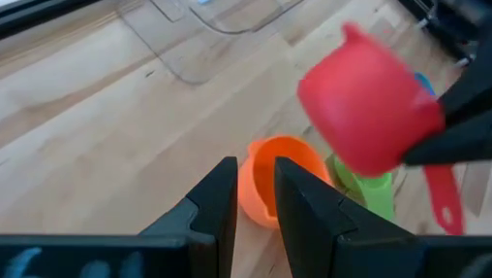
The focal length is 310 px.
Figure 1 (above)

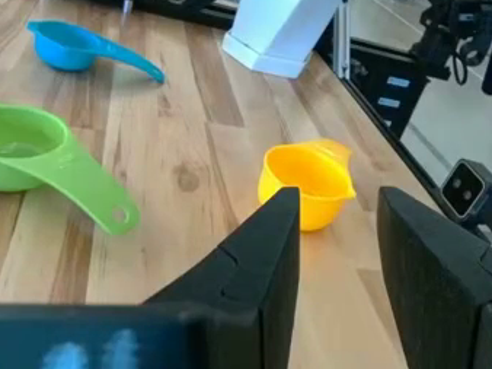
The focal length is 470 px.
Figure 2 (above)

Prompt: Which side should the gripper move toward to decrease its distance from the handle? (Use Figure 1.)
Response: right

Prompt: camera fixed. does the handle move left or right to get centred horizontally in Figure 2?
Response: right

